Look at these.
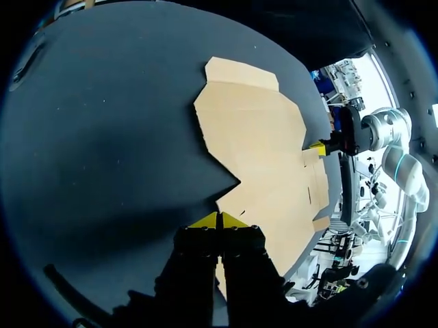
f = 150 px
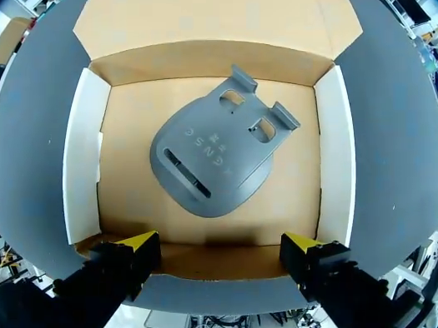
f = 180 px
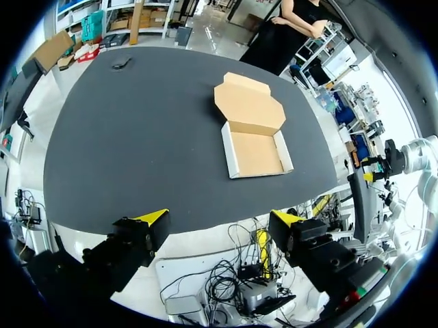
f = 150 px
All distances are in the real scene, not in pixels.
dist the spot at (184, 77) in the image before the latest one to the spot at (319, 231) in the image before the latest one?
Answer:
0.169 m
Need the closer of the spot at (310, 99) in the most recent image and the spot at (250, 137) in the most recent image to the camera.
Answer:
the spot at (250, 137) in the most recent image
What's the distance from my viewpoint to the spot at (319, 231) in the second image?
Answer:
0.119 m
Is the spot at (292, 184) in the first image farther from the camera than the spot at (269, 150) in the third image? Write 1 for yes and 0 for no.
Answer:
0
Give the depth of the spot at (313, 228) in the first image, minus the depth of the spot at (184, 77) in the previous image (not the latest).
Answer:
0.138 m
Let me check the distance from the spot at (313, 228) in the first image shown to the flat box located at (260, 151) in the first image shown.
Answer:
0.258 m
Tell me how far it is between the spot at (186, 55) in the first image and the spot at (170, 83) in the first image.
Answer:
0.064 m
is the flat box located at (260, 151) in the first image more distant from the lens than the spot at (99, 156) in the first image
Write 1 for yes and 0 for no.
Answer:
1
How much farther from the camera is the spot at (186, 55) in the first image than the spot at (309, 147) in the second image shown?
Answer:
0.035 m
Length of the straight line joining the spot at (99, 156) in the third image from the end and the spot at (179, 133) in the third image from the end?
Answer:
0.084 m
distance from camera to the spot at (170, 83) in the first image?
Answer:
0.144 m
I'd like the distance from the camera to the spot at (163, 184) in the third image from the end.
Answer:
0.126 m
